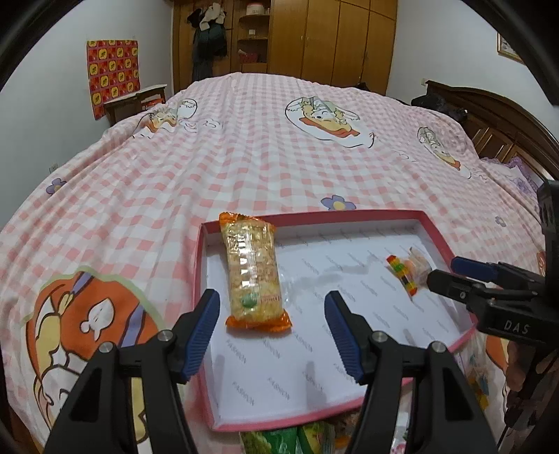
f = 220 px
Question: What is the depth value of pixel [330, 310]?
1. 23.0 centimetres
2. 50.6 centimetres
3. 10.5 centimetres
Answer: 3. 10.5 centimetres

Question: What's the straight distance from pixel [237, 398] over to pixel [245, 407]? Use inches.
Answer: 0.3 inches.

